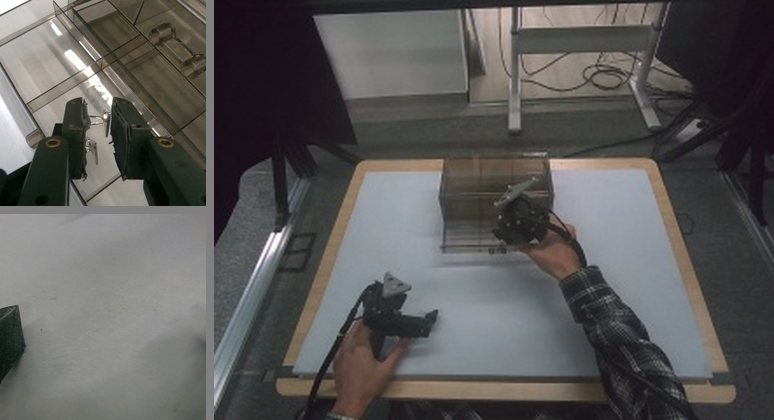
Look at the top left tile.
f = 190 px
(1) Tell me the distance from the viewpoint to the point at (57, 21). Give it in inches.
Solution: It's about 8.5 in away.
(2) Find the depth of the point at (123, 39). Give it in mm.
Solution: The point at (123, 39) sits about 219 mm away.
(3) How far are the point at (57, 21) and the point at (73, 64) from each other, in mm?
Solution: The distance is about 63 mm.
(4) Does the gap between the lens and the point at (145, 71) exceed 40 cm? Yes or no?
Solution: No.
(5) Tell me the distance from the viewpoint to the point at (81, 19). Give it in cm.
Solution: I'd say 17.8 cm.
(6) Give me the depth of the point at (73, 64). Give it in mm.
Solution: The camera is 195 mm from the point at (73, 64).
